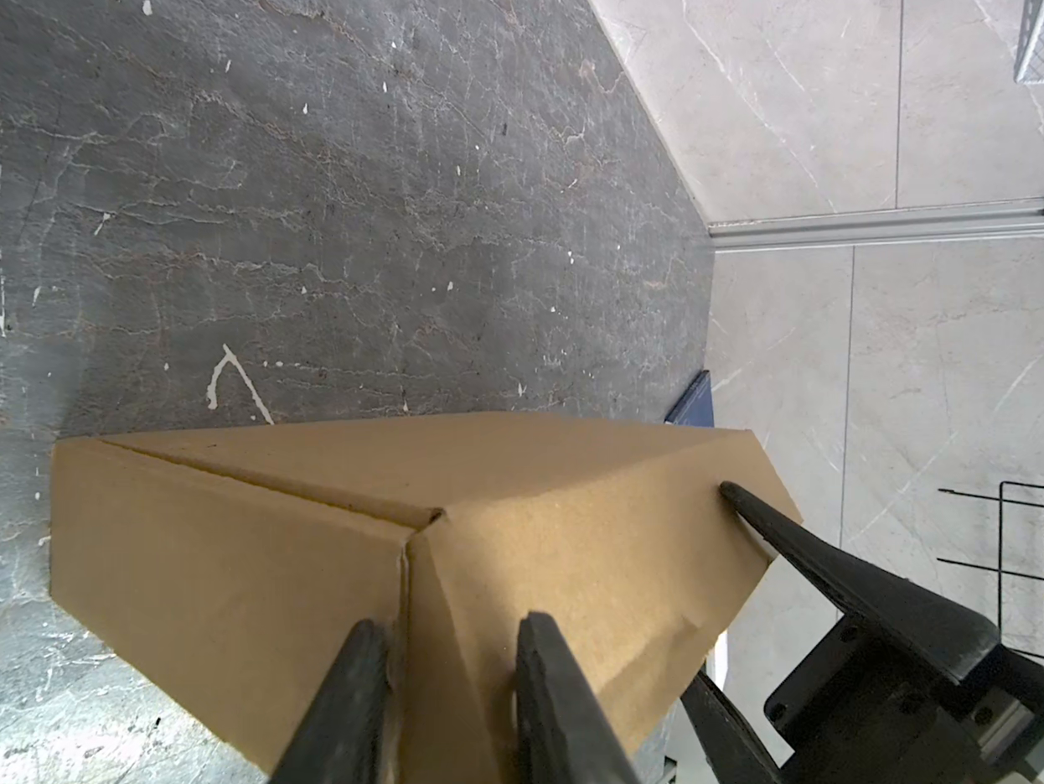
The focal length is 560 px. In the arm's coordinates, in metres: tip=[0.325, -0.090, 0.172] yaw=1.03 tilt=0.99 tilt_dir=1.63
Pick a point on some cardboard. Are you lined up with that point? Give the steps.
Cardboard: at (231, 542)
Going straight down, the gripper lands at: (76, 498)
Offset right in the picture: about -0.008 m (measured parallel to the ground, though from here the point appears right of the landing spot)
Offset up in the picture: about 0.010 m (measured parallel to the ground, though from here the point appears below the landing spot)
Picture right, in the arm's axes = (cos(yaw), sin(yaw)) = (cos(1.03), sin(1.03)) = (0.515, 0.857)
Picture up, in the arm's axes = (-sin(yaw), cos(yaw)) = (-0.857, 0.515)
Move = offset right * picture right + offset up * picture up = -0.008 * (0.515, 0.857) + 0.010 * (-0.857, 0.515) = (-0.013, -0.002) m
New position = tip + move = (0.325, -0.090) + (-0.013, -0.002) = (0.312, -0.092) m
Distance to move = sqrt((-0.013)^2 + (-0.002)^2) = 0.013 m
Lined up (within 0.02 m)? 0.013 < 0.02, so yes
